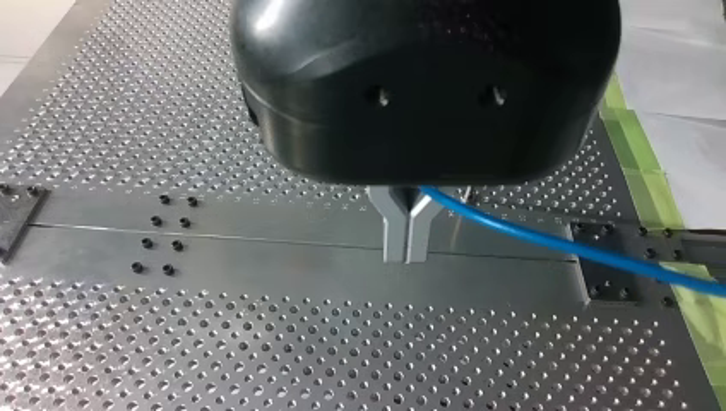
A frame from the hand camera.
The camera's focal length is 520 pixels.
Pixel column 617, row 204 to pixel column 125, row 23, how far? Answer in centimetres. No need to be exact. Don't use digits.

Seventy-three centimetres

Report the depth difference of pixel column 125, row 23 with respect to pixel column 113, row 93. Answer in centimetres. No need to be exact. Don't use digits.

Ten centimetres

Using depth, how far is pixel column 545, row 252 from pixel column 158, row 125? Answer in centimetres. No need to be exact. Don't use digits.

Forty-eight centimetres

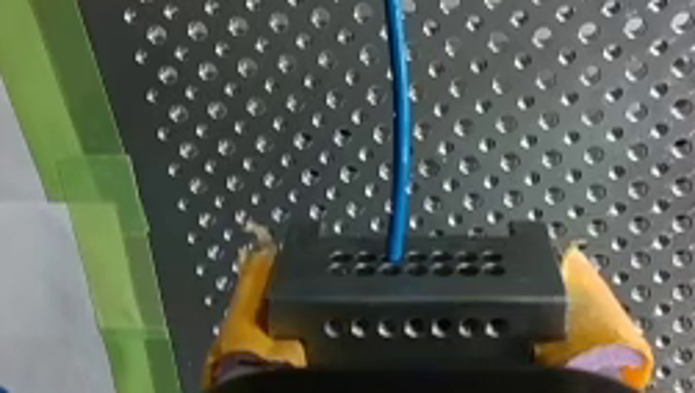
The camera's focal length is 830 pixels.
Pixel column 153, row 347 to pixel column 267, row 84, how far? Answer in centimetres. No need to be exact. Don't use digits.

Eighteen centimetres

Using depth, how far is pixel column 569, row 228 from pixel column 283, row 106? Answer in centimetres. No need to be exact. Don't use digits.

Fifteen centimetres

